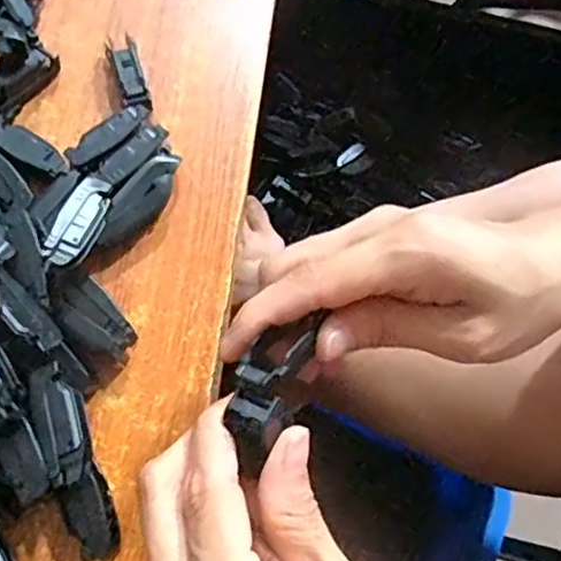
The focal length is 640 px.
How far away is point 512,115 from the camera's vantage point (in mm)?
808

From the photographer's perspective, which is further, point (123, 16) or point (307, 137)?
point (307, 137)

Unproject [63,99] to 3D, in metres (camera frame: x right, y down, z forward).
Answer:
(-0.120, -0.100, 0.340)

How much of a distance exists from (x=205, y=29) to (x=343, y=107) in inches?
18.09

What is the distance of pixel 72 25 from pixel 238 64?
100 mm

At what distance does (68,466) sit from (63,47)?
23.2 cm

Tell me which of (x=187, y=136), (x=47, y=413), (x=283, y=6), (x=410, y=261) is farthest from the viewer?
(x=283, y=6)

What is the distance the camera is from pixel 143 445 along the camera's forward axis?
0.29 metres

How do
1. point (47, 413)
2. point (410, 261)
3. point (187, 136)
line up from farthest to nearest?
point (187, 136), point (47, 413), point (410, 261)

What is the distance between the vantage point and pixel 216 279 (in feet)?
1.04

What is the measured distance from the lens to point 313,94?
2.606 ft

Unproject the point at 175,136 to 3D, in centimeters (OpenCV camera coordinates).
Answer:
(-5.7, -7.9, 34.0)

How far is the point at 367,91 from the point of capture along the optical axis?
79.8cm

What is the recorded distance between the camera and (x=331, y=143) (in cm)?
80.4

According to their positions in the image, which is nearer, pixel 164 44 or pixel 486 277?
pixel 486 277

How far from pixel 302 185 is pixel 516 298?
22.54 inches

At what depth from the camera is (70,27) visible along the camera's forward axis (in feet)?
1.17

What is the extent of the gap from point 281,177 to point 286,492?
23.92 inches

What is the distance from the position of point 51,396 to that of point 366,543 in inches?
15.23

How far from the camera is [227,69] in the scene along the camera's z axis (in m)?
0.36

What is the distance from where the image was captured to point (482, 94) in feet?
2.64

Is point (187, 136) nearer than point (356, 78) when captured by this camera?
Yes

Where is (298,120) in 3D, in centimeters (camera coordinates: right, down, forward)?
(2.1, -20.0, 79.0)
